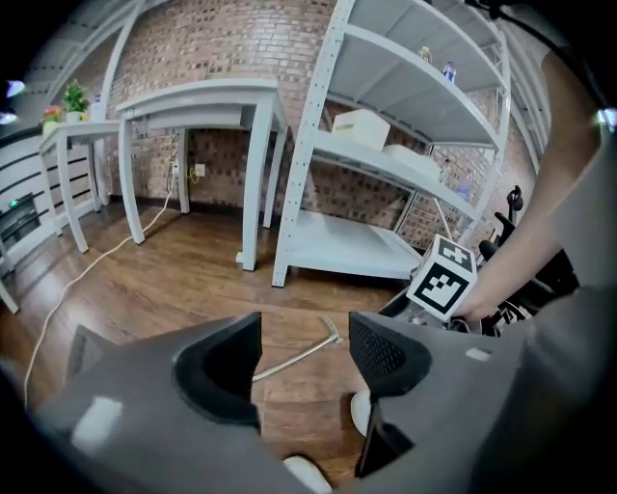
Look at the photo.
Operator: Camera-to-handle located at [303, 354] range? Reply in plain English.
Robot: Its depth is about 0.391 m.
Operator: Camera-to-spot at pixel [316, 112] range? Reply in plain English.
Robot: Its depth is about 0.312 m.
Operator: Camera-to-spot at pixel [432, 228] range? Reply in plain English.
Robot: Its depth is about 1.208 m.
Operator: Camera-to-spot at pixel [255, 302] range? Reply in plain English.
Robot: Its depth is about 0.528 m.
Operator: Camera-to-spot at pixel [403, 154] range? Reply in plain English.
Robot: Its depth is about 0.462 m.
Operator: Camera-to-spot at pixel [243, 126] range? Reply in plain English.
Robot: Its depth is about 0.435 m.
